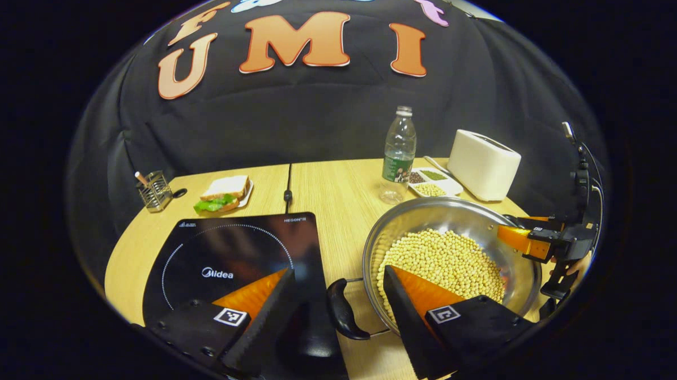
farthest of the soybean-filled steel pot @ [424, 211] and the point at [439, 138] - The point at [439, 138].
